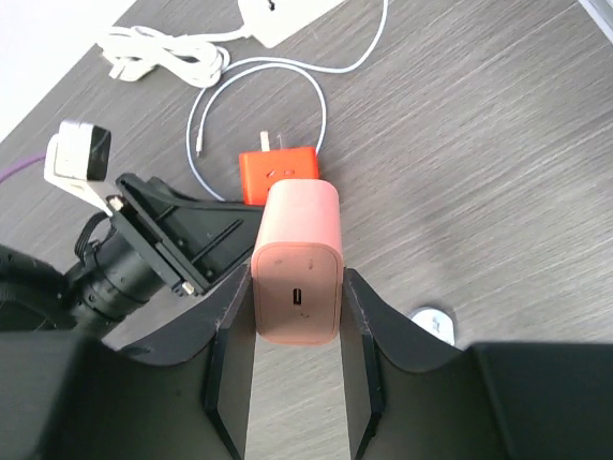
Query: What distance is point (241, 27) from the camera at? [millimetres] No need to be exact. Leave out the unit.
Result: 421
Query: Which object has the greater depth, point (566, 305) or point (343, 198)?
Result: point (343, 198)
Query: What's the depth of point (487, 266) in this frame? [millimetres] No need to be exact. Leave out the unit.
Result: 314
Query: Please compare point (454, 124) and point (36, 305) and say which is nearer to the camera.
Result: point (36, 305)
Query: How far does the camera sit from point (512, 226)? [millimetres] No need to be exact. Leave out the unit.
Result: 308
